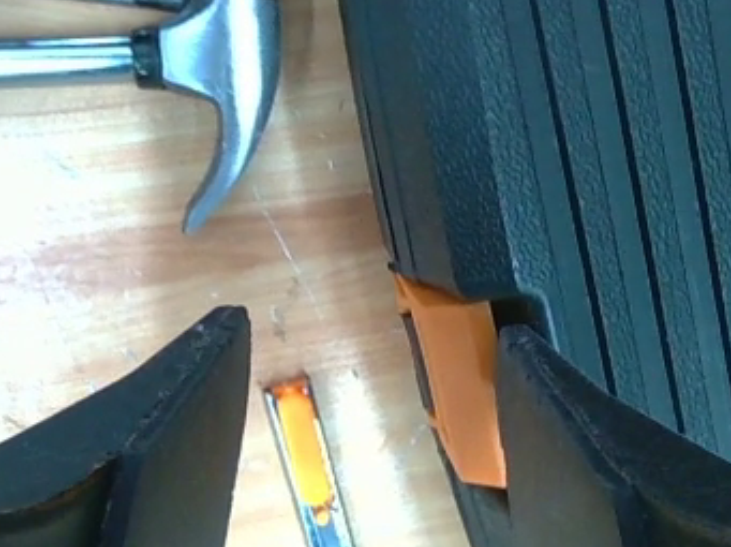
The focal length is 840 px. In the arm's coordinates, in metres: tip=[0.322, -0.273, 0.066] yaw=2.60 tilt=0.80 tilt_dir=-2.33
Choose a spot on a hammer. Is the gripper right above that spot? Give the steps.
Hammer: pixel (215, 50)
Going straight down, the gripper lands at: (323, 290)
Error right in the image ≈ -0.027 m
Error up in the image ≈ 0.053 m
Image right, in the arm's axes = (cos(yaw), sin(yaw)) = (cos(2.60), sin(2.60)) = (-0.857, 0.516)
Image up, in the arm's axes = (-sin(yaw), cos(yaw)) = (-0.516, -0.857)
Move = error right × image right + error up × image up = -0.027 × (-0.857, 0.516) + 0.053 × (-0.516, -0.857) = (-0.004, -0.059) m
New position = tip + move = (0.322, -0.273) + (-0.004, -0.059) = (0.318, -0.332) m
Length of the move = √((-0.004)² + (-0.059)²) = 0.059 m
Lined up (within 0.02 m)? 0.059 ≥ 0.02, so no
